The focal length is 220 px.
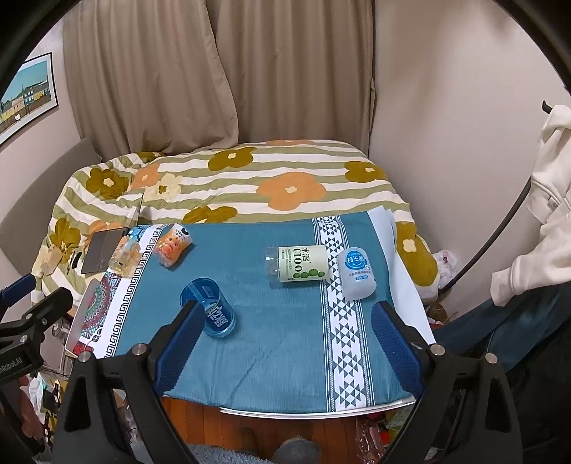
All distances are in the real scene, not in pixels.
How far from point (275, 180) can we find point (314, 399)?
2.899 ft

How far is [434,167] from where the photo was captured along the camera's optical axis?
2.440 ft

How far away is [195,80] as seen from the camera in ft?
3.215

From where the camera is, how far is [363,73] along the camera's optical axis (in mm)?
1047

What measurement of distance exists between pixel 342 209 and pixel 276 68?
3.425 ft

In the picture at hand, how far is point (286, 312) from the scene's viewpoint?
35.8 cm

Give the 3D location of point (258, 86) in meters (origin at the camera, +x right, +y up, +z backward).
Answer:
(-0.177, 0.997, -1.127)

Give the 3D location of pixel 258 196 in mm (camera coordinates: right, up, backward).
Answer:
(-117, 195, -902)

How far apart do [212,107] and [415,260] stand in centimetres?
136.2

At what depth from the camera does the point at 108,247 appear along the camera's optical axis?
0.728 metres

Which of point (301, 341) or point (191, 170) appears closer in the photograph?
point (301, 341)

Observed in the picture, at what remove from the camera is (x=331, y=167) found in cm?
104.7

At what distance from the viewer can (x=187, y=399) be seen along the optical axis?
24.8cm

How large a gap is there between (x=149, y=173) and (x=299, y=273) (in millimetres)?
1250

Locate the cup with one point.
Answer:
[211,306]

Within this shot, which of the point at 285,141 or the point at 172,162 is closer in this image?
the point at 172,162

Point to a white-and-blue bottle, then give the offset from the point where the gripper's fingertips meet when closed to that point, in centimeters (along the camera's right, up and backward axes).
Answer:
[357, 273], offset (11.3, -1.2, -20.9)

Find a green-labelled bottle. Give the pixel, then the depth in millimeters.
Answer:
[299, 263], 362 millimeters

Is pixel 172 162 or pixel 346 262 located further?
pixel 172 162

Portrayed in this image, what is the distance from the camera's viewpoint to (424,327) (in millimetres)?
261
